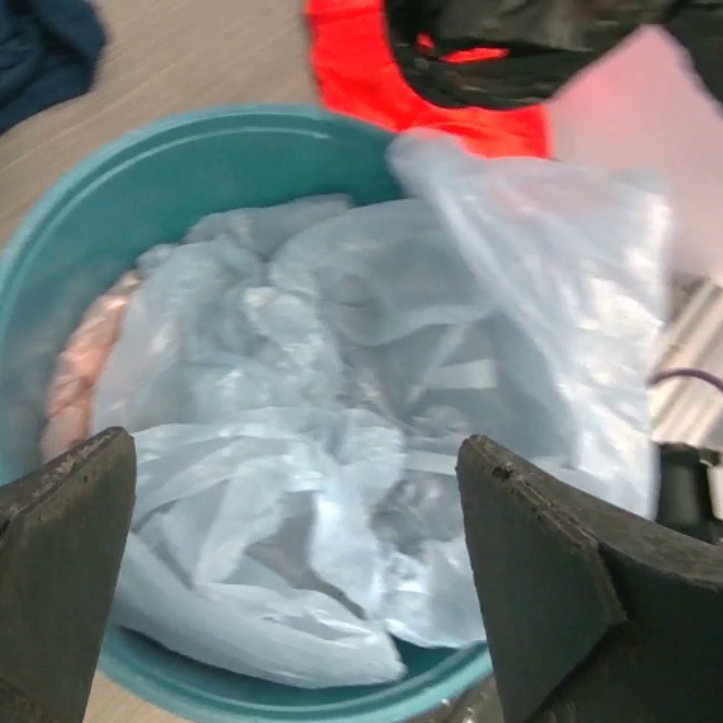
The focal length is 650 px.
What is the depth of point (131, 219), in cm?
29.0
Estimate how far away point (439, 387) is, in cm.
29.7
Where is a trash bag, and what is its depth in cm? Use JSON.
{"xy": [347, 335], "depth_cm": 32.7}
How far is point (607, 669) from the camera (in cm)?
7.6
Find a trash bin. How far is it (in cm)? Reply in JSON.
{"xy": [232, 157], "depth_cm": 29.0}
